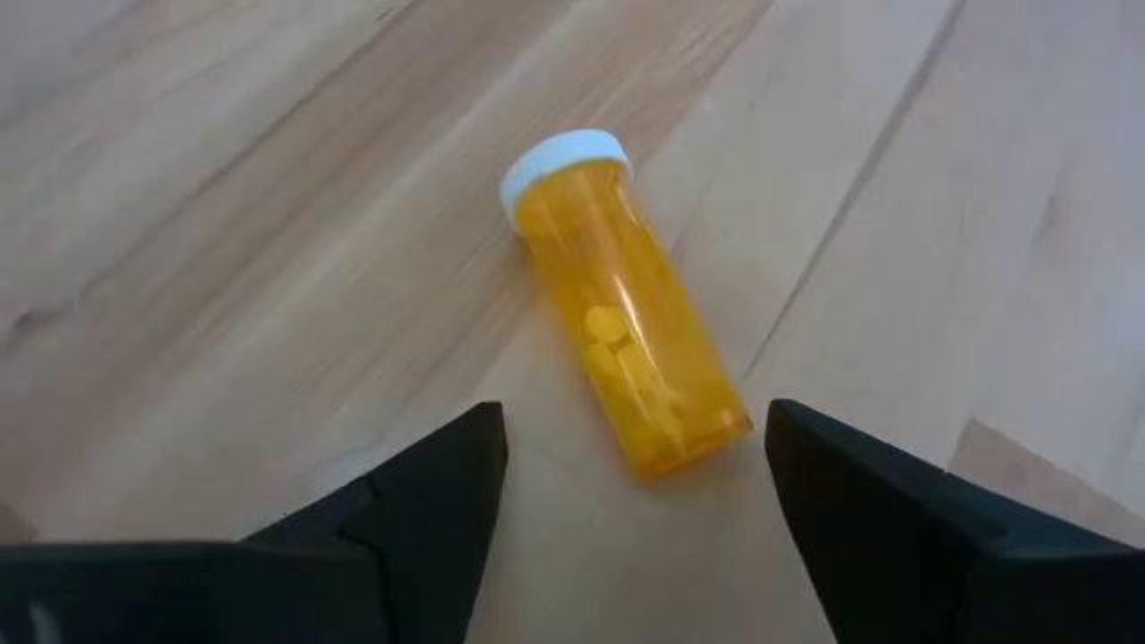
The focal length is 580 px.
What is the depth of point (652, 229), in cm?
10.9
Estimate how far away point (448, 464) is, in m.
0.08
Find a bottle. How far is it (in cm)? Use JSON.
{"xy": [653, 365], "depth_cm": 10.1}
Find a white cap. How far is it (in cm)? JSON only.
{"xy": [578, 145], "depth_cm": 10.6}
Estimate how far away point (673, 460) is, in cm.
9.7
